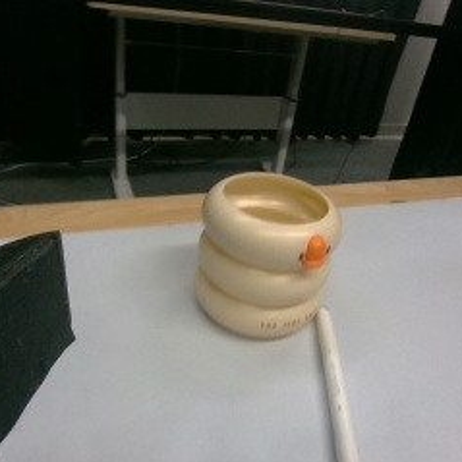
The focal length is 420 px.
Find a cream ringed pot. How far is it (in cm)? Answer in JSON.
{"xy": [283, 277], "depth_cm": 28.8}
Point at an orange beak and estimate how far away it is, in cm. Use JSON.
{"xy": [314, 256], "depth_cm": 27.6}
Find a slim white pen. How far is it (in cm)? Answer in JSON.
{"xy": [335, 383], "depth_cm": 28.5}
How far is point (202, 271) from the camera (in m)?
0.325
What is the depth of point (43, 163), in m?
1.904
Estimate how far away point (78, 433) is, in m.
0.240
